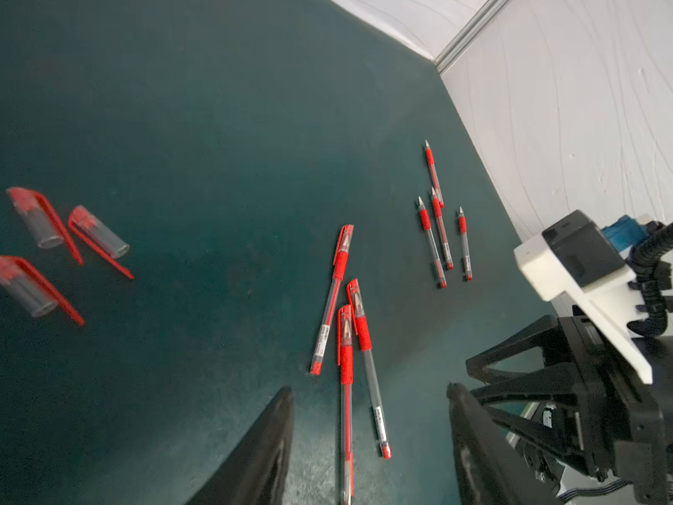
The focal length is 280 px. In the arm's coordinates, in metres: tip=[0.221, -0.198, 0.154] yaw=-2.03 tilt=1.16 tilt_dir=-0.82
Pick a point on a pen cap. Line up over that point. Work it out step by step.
Pen cap: at (84, 219)
Going straight down, the gripper lands at: (239, 419)
Gap right in the image: about -0.118 m
Gap up in the image: about 0.097 m
Image right, in the arm's axes = (cos(yaw), sin(yaw)) = (cos(-2.03), sin(-2.03)) = (-0.443, -0.896)
Image up, in the arm's axes = (-sin(yaw), cos(yaw)) = (0.896, -0.443)
Move = gap right * image right + gap up * image up = -0.118 * (-0.443, -0.896) + 0.097 * (0.896, -0.443) = (0.139, 0.063) m
Target = tip + move = (0.221, -0.198) + (0.139, 0.063) = (0.360, -0.135) m
Distance to move = sqrt(0.139^2 + 0.063^2) = 0.153 m
Lined up before the move (within 0.02 m)? 0.153 >= 0.02, so no
